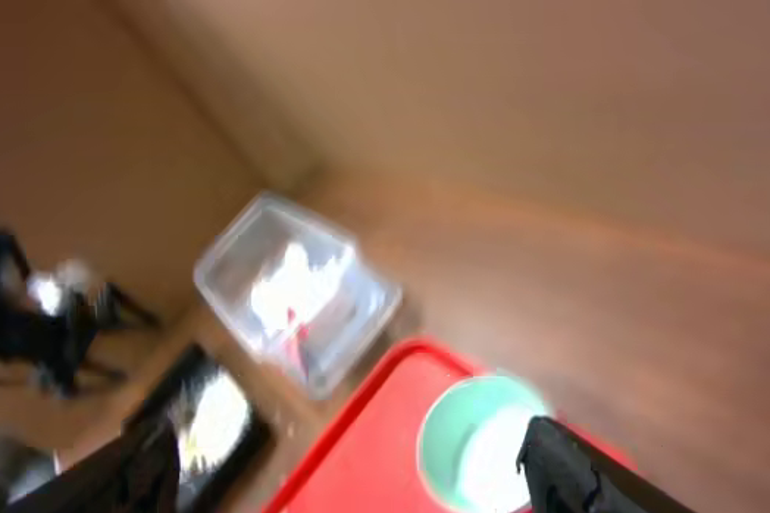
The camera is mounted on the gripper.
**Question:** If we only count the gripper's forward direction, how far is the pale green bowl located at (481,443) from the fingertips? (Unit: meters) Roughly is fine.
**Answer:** Around 0.27 meters to go.

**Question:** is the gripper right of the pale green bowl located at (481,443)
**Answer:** no

